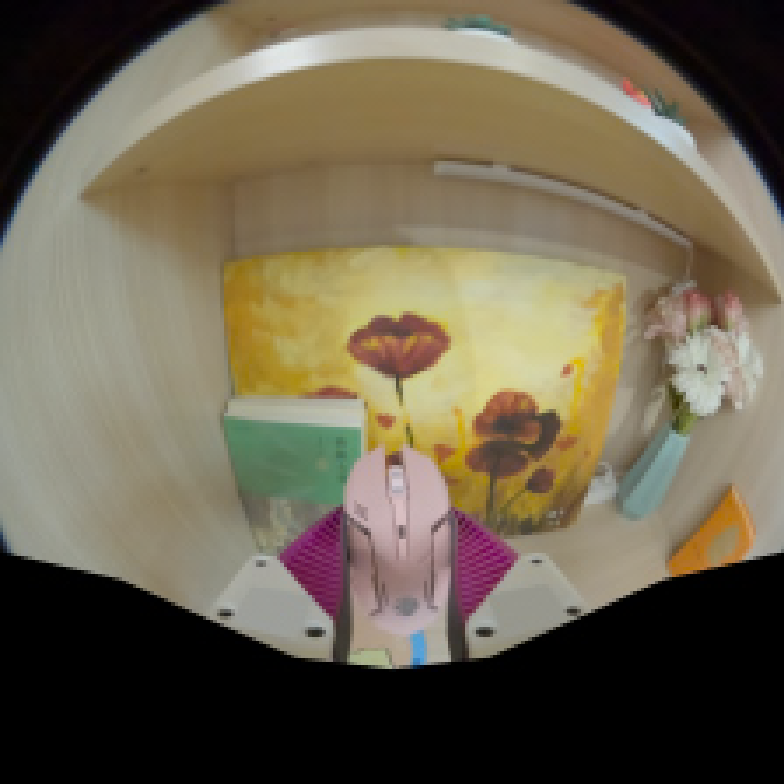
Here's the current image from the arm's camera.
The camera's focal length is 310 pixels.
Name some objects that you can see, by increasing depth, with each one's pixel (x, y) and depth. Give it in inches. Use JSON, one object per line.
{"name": "white light bar", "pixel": [460, 169], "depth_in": 9.6}
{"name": "yellow flower painting", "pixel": [502, 369], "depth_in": 12.9}
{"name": "green book", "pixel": [292, 460], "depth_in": 13.0}
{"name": "white power adapter", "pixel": [603, 488], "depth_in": 17.6}

